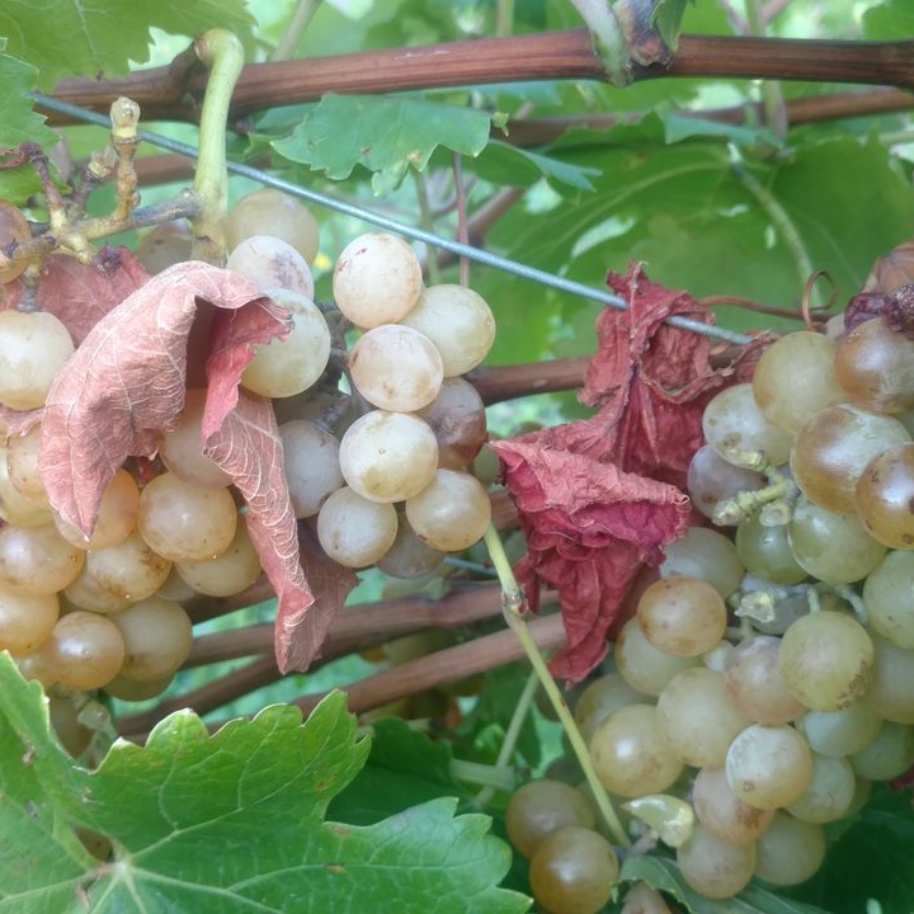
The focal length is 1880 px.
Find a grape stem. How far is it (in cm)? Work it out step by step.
Location: (543, 681)
Edge pixels: (489, 524), (625, 846)
Apparent span = sqrt((625 - 489)^2 + (846 - 524)^2) = 350 px
Real span: about 6.1 cm
Depth = focal length * real span / apparent span = 1880 * 6.1 / 350 = 32.8 cm
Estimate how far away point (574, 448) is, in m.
0.327
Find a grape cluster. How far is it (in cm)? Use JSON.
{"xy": [804, 601], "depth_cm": 33.8}
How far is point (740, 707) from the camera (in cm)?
33.6
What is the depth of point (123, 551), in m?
0.325
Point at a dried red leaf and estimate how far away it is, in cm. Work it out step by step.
Location: (587, 537)
Edge pixels: (566, 427), (599, 660)
Apparent span = sqrt((599 - 566)^2 + (660 - 427)^2) = 235 px
Real span: about 4.0 cm
Depth = focal length * real span / apparent span = 1880 * 4.0 / 235 = 32.0 cm
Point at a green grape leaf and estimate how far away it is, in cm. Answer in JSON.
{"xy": [147, 809], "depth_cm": 31.3}
